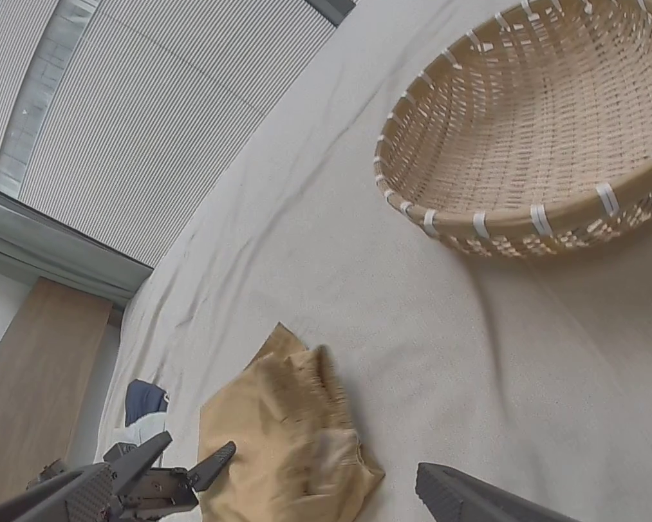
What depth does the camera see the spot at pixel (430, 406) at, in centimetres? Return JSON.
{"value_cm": 24.5}
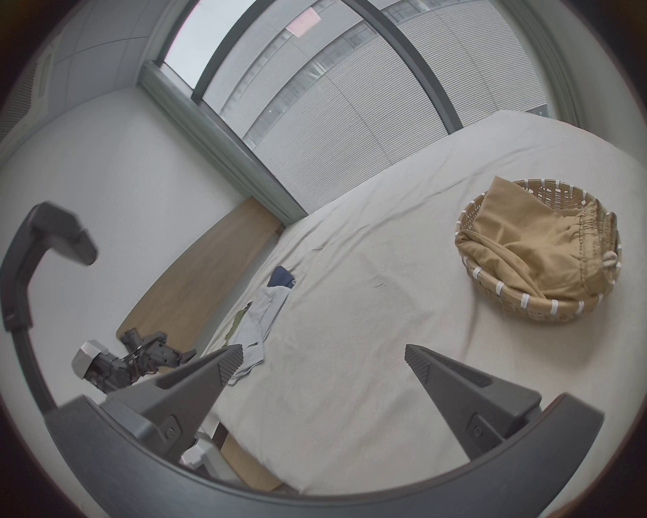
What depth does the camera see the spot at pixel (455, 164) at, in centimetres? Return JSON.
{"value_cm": 52.3}
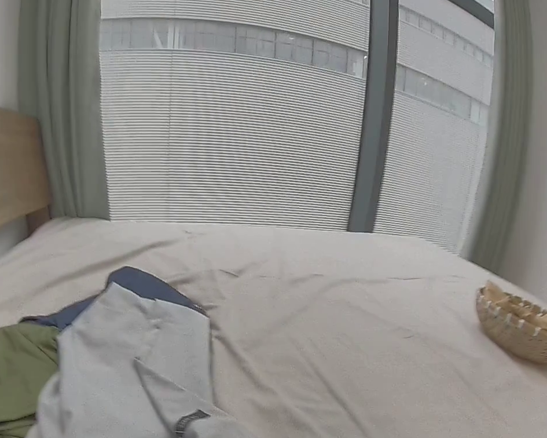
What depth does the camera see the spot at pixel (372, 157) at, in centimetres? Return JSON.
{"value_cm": 165.4}
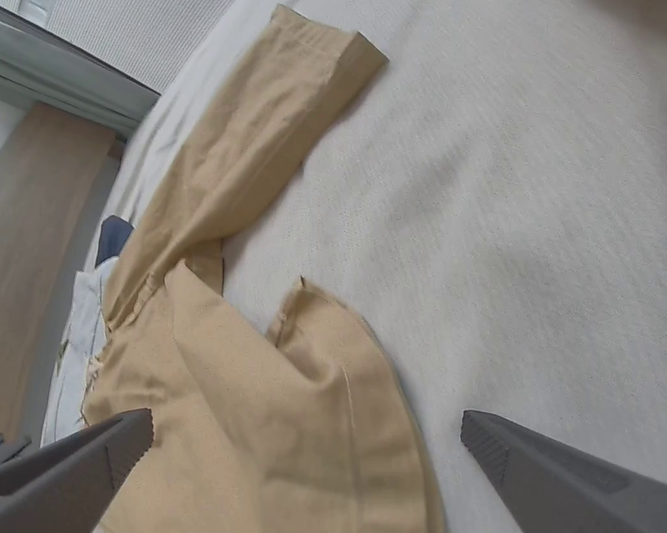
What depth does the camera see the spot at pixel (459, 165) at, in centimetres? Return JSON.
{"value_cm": 12.7}
